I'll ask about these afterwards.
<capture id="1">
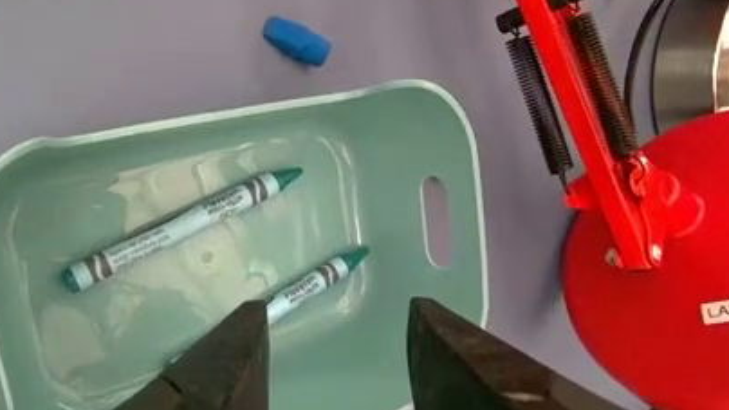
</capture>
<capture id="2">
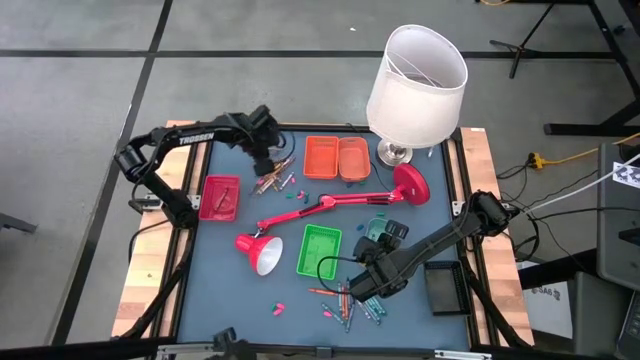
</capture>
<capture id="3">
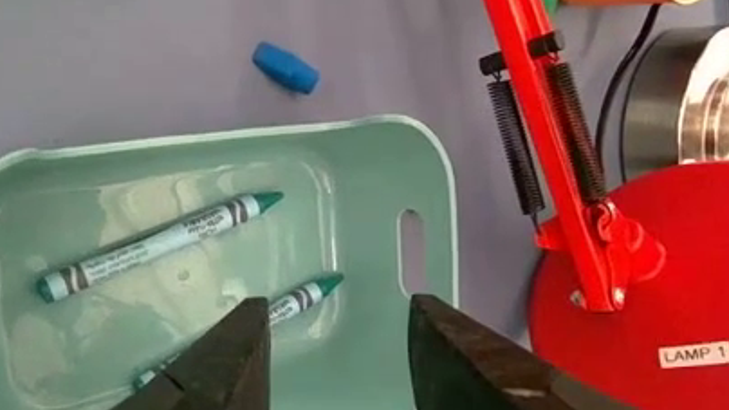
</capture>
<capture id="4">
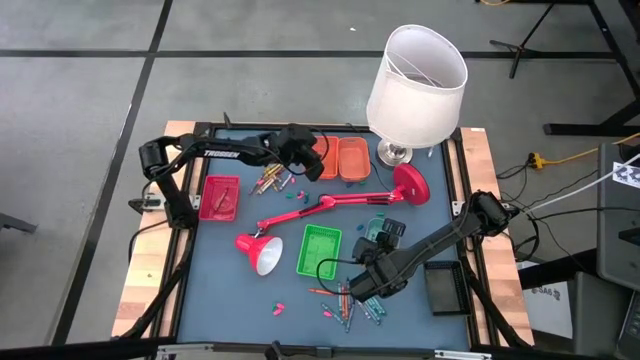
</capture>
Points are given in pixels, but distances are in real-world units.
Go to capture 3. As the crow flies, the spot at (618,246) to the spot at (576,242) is 2.9 cm.
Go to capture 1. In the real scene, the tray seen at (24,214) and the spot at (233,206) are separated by 6.9 cm, point to point.
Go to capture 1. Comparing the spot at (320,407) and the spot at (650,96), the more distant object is the spot at (650,96).
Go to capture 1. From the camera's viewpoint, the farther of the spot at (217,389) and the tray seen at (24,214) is the tray seen at (24,214).
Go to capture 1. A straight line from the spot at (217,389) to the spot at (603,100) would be 20.3 cm long.
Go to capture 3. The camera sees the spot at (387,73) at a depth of 26.0 cm.
